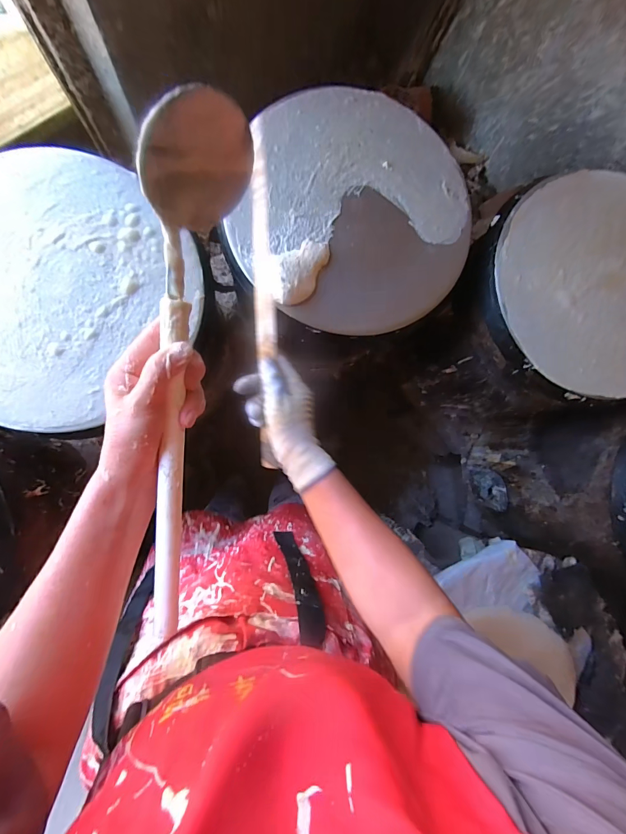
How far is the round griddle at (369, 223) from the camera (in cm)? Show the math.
Opposite edges: (361, 89), (361, 336)
Real span ~ 35.7 cm
Span in the image = 336 - 89 = 247 px
Focal length ~ 350 px
Distance from the camera = focal length * real span / span in the image = 350 * 35.7 / 247 = 50.6 cm
